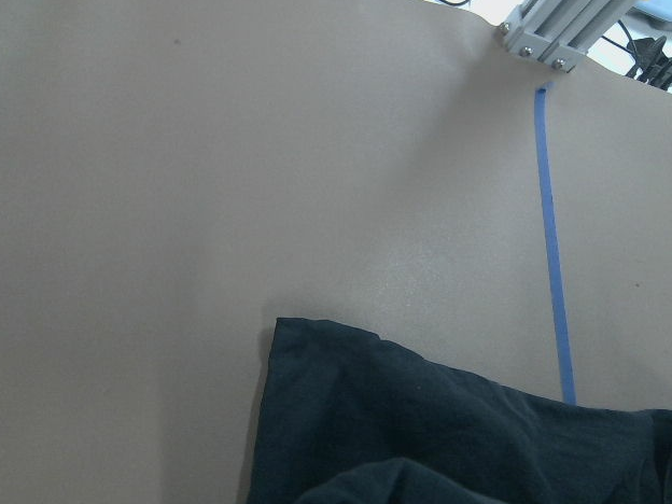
depth reading for point (283,321) = 26.5 cm
depth reading for point (483,49) = 41.4 cm
depth reading for point (257,141) = 31.7 cm
depth reading for point (191,279) = 26.9 cm
depth reading for point (13,261) = 24.6 cm
depth reading for point (53,214) = 26.1 cm
